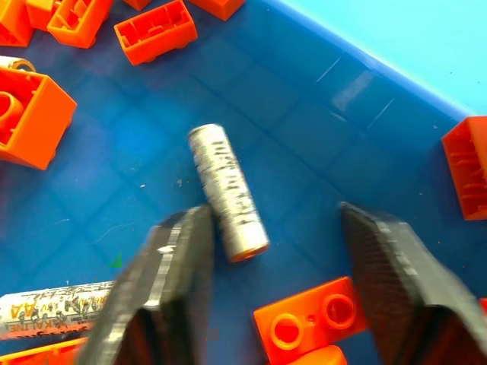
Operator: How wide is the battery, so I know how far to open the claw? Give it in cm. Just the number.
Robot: 1.4
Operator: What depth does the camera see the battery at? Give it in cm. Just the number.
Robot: 9.7
